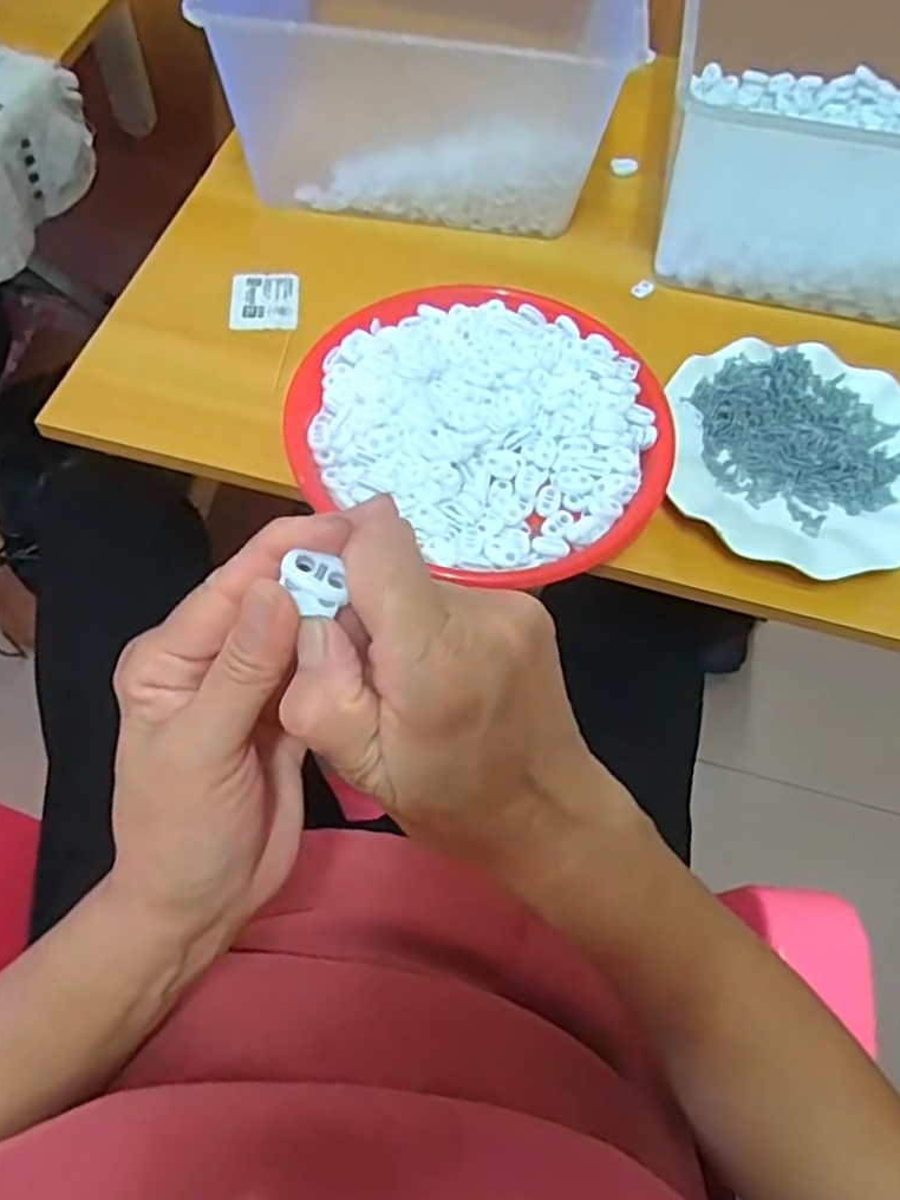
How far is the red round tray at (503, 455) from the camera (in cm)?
49.9
